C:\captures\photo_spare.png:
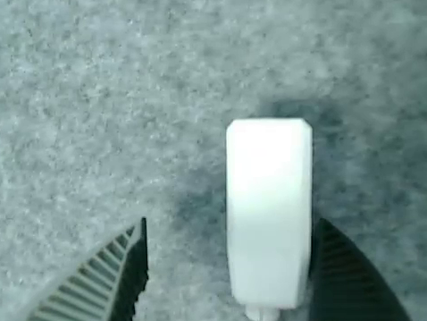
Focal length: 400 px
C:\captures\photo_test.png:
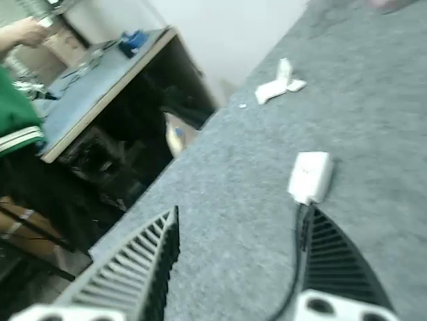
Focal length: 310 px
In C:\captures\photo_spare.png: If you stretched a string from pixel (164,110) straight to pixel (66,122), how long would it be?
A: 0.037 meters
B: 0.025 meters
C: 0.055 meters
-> A
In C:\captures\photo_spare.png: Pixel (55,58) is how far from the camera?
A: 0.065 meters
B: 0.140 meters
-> B
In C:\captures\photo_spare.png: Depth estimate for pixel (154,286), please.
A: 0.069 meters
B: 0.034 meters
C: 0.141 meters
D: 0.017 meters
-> C
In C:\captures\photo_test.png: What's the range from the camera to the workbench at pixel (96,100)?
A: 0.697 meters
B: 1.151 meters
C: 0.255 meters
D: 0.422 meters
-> B
